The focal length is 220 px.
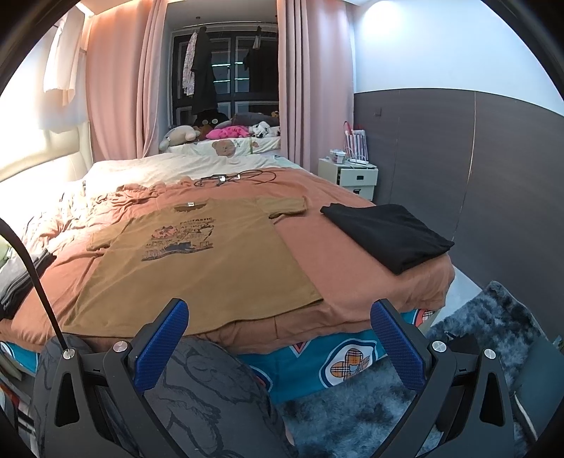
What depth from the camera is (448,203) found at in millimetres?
1195

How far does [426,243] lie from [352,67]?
214.9cm

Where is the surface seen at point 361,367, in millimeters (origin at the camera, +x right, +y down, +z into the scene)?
(203, 323, 478)

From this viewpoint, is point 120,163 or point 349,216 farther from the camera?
point 120,163

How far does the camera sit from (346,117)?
1.906m

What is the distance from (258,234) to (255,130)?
1774 millimetres

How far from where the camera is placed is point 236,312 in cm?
36.6

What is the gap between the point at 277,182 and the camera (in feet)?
3.394

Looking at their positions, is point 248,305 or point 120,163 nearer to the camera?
point 248,305

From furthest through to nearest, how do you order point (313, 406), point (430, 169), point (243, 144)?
1. point (243, 144)
2. point (430, 169)
3. point (313, 406)

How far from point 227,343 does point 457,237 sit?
149.7cm

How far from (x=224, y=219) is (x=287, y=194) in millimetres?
332

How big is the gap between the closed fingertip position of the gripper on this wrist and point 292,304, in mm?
264

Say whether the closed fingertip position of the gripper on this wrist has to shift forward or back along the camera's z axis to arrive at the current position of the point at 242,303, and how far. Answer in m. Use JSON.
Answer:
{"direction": "forward", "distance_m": 0.253}

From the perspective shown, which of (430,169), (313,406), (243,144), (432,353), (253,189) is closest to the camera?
(432,353)

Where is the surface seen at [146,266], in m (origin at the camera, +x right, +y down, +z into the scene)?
(-0.323, 0.061, 0.468)

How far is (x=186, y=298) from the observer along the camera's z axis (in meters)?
0.384

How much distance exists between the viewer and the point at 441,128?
3.598 feet

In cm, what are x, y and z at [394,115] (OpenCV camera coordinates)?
(94.1, -104.2, 148.3)

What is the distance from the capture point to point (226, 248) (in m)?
0.541

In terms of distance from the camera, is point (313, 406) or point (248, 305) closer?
point (248, 305)

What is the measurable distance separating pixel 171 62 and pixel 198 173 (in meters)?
2.087

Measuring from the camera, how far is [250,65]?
229.6cm

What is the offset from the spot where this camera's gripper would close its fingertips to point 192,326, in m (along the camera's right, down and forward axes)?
(-0.149, 0.106, 0.206)

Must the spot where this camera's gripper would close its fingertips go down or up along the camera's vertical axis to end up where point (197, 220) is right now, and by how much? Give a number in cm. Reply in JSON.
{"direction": "up", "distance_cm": 10.4}

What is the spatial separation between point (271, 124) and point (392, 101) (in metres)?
1.214

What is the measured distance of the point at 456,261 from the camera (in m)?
1.168
